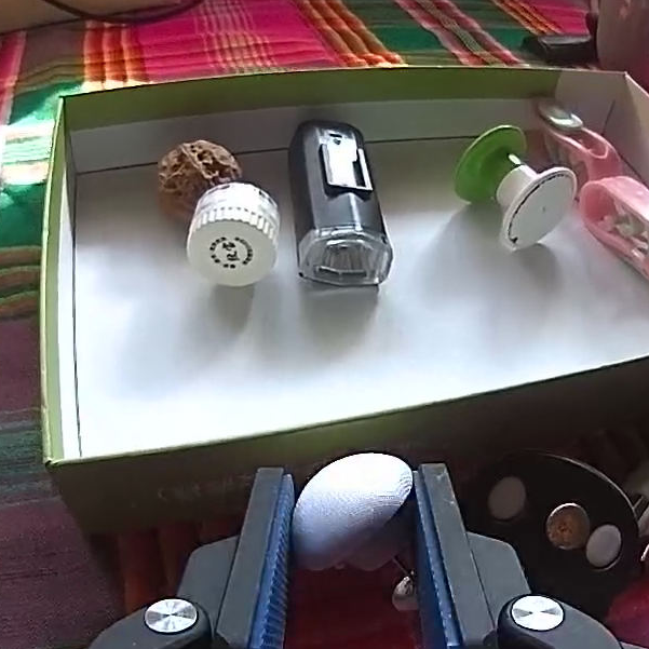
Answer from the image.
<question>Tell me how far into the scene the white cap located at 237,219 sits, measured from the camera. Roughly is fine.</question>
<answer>roughly 19cm</answer>
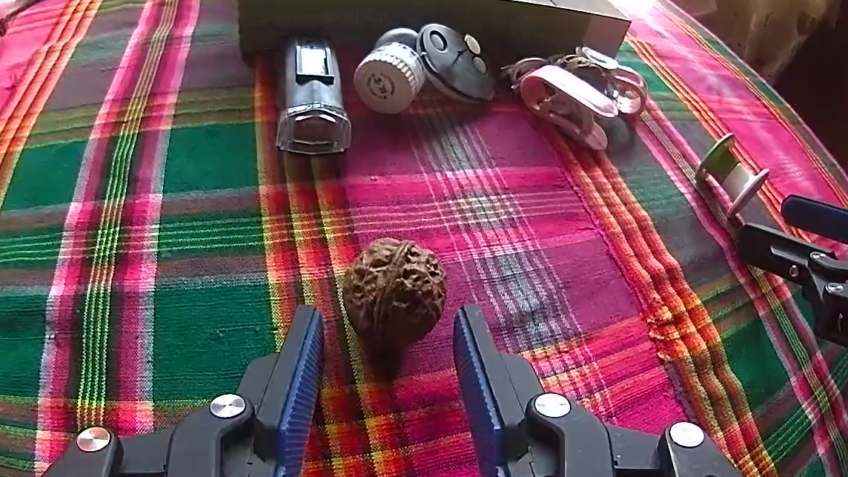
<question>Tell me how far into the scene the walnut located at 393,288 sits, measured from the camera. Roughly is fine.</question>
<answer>roughly 11cm</answer>
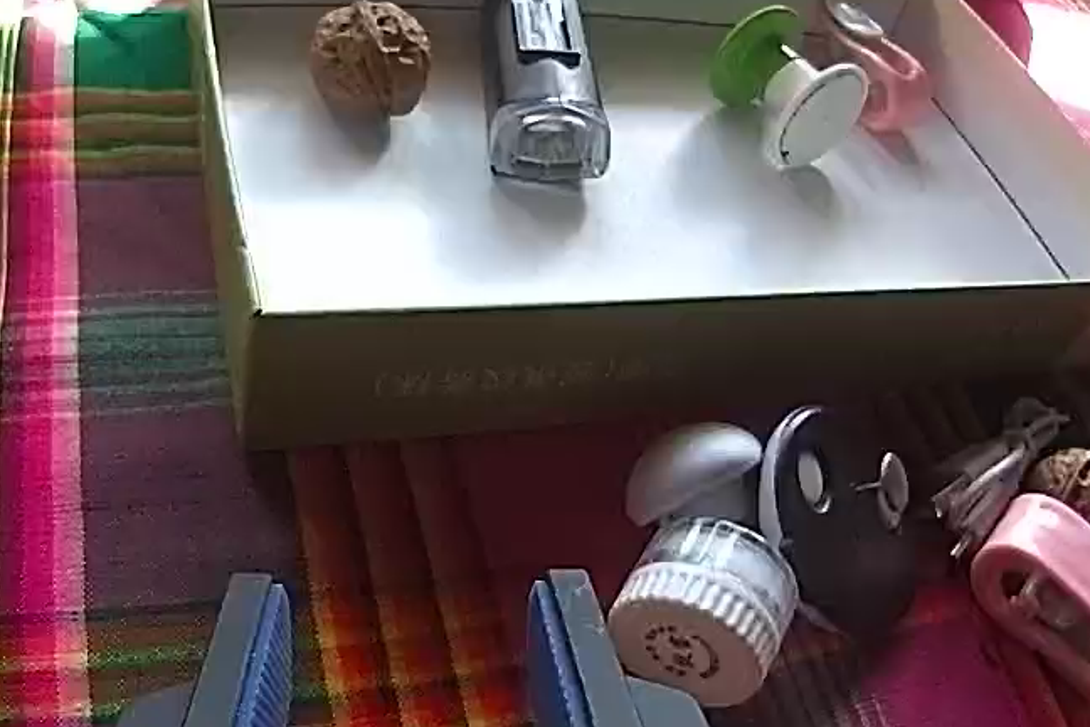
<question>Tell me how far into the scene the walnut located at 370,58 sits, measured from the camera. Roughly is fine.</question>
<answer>roughly 23cm</answer>
